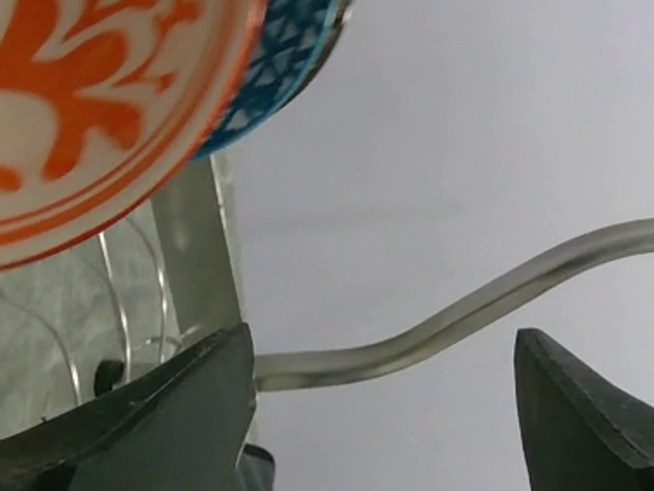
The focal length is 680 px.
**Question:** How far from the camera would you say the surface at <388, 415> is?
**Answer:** About 62.1 cm.

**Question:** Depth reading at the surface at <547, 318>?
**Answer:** It's roughly 59.0 cm from the lens.

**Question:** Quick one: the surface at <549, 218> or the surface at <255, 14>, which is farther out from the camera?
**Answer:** I'd go with the surface at <549, 218>.

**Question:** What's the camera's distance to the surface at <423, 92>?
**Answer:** Estimated at 58.3 cm.

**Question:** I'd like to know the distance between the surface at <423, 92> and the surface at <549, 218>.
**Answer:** Around 15.5 cm.

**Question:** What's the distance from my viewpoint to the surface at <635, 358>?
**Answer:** About 58.3 cm.

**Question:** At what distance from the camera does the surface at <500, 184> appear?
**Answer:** 58.2 cm or so.

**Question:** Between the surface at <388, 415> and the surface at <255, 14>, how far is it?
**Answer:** The distance is about 53.9 cm.

